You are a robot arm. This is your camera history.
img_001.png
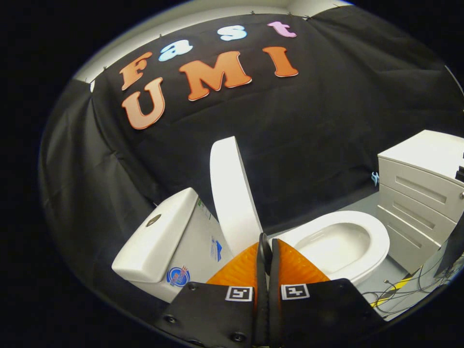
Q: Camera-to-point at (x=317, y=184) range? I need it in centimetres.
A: 97.7
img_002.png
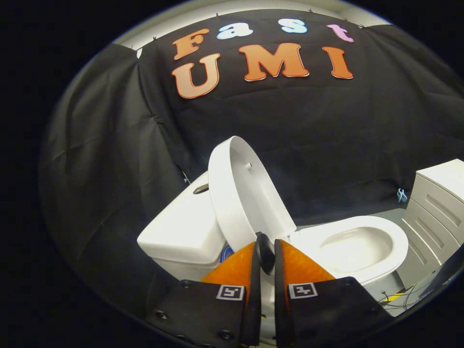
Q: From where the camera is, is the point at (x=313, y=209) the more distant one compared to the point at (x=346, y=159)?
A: yes
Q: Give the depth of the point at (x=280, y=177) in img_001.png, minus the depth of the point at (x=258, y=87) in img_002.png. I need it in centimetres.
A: 21.1
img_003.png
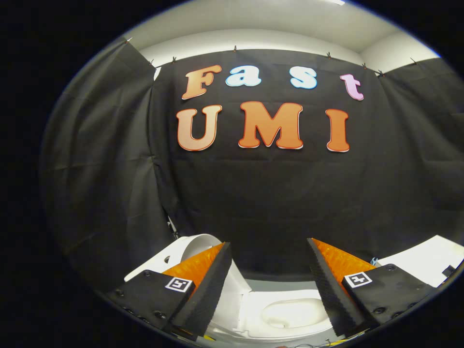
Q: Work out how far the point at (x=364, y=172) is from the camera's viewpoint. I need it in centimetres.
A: 75.6
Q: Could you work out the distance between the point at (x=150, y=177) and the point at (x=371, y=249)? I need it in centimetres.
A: 176.2
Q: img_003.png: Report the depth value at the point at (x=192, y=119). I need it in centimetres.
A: 101.1
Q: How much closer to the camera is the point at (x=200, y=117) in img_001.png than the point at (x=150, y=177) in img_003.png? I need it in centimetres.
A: 22.0
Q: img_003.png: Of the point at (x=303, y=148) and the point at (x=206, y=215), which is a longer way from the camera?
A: point at (x=206, y=215)
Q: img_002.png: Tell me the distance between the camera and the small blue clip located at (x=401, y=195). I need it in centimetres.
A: 65.6
